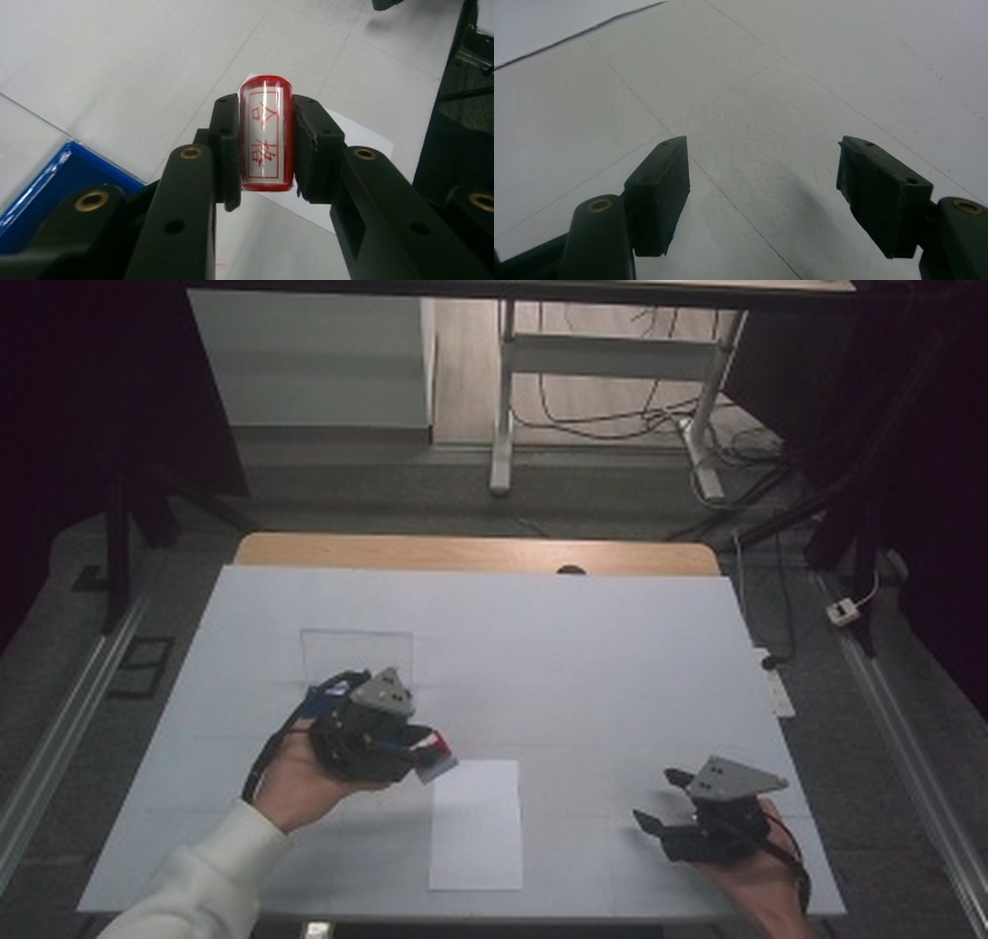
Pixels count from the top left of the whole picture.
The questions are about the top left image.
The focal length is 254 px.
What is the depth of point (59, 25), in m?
0.25
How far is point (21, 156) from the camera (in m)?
0.21
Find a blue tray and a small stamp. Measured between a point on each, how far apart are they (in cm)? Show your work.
Blue tray: pixel (63, 180), depth: about 19.0 cm
Small stamp: pixel (264, 137), depth: about 10.1 cm
Gap in the image plane: about 14.9 cm
Depth gap = 19.0 - 10.1 = 8.9 cm
Distance = sqrt(gap in the image plane^2 + depth gap^2) = sqrt(14.9^2 + 8.9^2) = 17.4 cm
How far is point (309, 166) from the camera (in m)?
0.09
